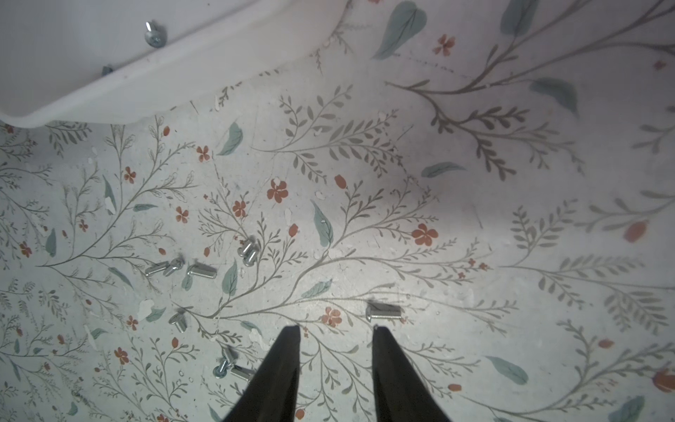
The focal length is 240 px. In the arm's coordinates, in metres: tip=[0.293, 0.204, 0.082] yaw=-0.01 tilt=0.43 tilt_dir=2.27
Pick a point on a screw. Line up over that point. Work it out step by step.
Screw: at (376, 312)
Spot straight below the gripper: (366, 269)
Gap right in the image ≈ 0.008 m
Gap up in the image ≈ -0.028 m
Image right, in the arm's axes = (cos(yaw), sin(yaw)) = (cos(-0.01), sin(-0.01)) = (1.000, -0.010)
Image up, in the arm's axes = (-sin(yaw), cos(yaw)) = (0.010, 1.000)
Move = gap right · image right + gap up · image up = 0.008 · (1.000, -0.010) + (-0.028) · (0.010, 1.000) = (0.008, -0.028) m
Target = tip + move = (0.293, 0.204) + (0.008, -0.028) = (0.301, 0.176) m
Length of the move = √(0.008² + (-0.028)²) = 0.029 m
Lined up already (within 0.02 m)? 0.029 ≥ 0.02, so no
